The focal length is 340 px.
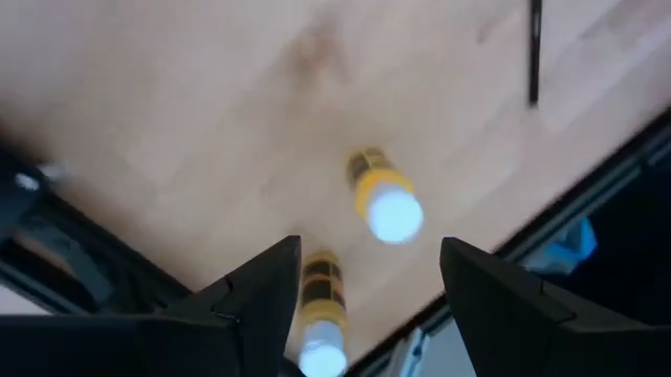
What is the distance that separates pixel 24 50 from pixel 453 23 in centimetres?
28.7

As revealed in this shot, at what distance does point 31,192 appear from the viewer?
22.6 centimetres

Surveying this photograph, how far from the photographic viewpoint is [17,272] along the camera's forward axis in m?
0.249

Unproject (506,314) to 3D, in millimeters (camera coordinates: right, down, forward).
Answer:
(35, 26, 71)

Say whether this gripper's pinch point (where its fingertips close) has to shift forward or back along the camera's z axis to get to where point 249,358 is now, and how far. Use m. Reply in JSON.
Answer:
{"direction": "back", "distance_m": 0.046}

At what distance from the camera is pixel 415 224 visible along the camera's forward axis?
172 millimetres

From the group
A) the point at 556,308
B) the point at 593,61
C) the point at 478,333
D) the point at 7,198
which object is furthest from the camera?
the point at 593,61

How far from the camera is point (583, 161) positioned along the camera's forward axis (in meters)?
0.277

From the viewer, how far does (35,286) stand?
0.254m

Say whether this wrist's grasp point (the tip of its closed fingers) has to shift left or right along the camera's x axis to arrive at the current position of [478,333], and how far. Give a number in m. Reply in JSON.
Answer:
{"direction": "right", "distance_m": 0.024}

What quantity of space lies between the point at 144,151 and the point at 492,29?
265 millimetres

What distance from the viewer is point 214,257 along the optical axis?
0.278 metres

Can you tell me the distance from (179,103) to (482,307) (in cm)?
23.3

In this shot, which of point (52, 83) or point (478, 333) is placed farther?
point (52, 83)

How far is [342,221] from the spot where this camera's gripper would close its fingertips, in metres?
0.167

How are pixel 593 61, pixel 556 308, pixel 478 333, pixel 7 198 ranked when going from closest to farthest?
pixel 556 308 → pixel 478 333 → pixel 7 198 → pixel 593 61

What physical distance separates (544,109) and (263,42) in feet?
0.706

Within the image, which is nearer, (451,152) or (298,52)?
(298,52)

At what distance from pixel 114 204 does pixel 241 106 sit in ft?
0.412

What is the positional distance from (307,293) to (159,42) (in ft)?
0.655

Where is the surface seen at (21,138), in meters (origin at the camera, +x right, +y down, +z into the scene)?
(-0.224, -0.038, 0.237)

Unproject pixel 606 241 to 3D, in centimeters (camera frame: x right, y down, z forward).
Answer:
(24.6, 4.5, 30.8)

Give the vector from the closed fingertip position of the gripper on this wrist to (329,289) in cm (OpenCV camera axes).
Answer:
(-1.6, 5.0, 13.1)

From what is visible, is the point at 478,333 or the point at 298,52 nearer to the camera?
the point at 478,333

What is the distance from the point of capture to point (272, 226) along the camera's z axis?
0.897 feet

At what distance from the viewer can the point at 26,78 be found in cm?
22.5

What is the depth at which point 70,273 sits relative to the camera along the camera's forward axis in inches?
10.52
